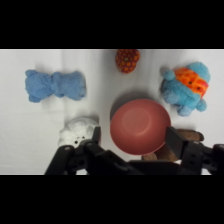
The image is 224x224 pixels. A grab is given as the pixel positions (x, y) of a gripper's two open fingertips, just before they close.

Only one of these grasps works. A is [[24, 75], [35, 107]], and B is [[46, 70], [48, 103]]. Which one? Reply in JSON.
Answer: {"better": "B", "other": "slips"}

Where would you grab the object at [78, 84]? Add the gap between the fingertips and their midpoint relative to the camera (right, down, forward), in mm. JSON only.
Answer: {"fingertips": [[60, 100], [63, 69]], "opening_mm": 90, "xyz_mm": [-144, -80, 347]}

